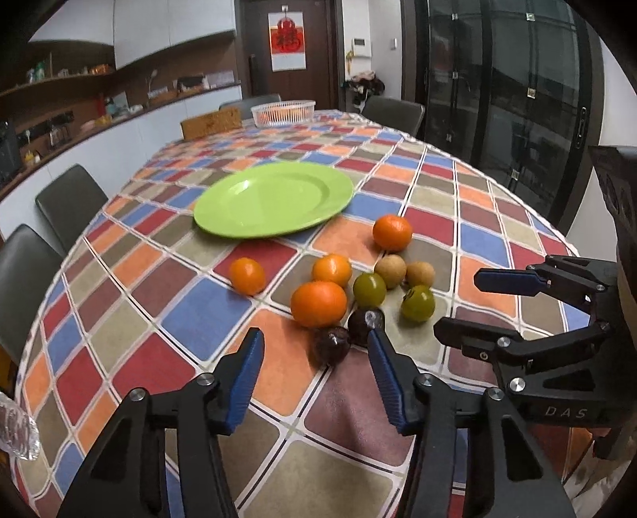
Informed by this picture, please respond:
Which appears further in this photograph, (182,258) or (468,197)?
(468,197)

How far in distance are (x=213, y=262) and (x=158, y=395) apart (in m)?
0.192

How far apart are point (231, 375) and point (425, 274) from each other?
0.555ft

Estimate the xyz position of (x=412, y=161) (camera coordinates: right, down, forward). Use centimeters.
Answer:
(20.5, -23.2, 45.4)

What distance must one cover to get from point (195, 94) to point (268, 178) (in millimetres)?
1792

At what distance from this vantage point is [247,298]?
20.7cm

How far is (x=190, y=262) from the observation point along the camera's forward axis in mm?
248

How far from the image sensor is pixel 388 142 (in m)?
0.570

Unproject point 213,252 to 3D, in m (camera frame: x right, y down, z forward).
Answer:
(-0.115, -0.021, 0.257)

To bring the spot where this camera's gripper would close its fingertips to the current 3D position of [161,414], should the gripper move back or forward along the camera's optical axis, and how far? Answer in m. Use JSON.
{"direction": "back", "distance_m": 0.071}

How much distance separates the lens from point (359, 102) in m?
1.816

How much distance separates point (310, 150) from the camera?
1.684 ft

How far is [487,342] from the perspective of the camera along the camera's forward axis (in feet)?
0.320

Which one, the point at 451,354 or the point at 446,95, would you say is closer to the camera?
the point at 451,354

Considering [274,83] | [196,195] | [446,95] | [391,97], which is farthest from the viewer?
[274,83]

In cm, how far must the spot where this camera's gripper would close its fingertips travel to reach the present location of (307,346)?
4.7

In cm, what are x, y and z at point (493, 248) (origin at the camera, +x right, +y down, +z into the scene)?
(21.9, -2.8, 24.4)

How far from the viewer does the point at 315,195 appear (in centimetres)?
32.7

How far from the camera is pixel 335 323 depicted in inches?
6.60

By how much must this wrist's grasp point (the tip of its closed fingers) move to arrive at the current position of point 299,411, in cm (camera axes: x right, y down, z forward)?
(-1.0, 5.4, 0.6)

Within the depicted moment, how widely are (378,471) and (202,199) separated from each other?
367 millimetres

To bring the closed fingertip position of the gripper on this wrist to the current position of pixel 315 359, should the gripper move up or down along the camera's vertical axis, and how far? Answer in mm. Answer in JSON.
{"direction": "down", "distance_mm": 27}

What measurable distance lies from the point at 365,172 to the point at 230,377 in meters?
0.404

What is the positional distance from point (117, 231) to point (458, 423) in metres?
0.493

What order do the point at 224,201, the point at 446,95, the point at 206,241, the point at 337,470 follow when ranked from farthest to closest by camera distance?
the point at 446,95
the point at 224,201
the point at 206,241
the point at 337,470

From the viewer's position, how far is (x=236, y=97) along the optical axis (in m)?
1.514
